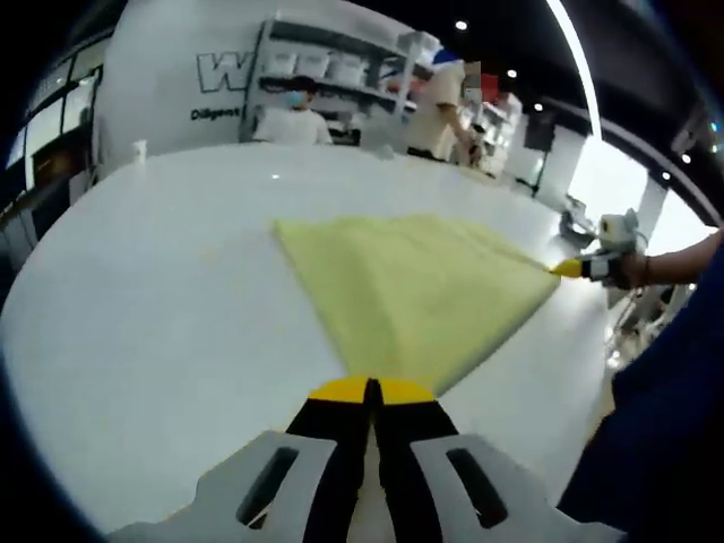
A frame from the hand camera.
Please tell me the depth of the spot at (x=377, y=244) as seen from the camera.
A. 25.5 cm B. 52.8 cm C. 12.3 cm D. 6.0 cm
A
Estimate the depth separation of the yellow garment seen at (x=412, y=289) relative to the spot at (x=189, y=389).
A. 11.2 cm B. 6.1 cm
A
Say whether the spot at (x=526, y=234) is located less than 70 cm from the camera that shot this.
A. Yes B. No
A
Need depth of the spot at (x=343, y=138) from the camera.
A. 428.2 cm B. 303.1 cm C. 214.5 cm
C
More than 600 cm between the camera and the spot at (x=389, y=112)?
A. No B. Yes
A
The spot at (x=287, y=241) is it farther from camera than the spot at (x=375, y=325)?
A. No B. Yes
B
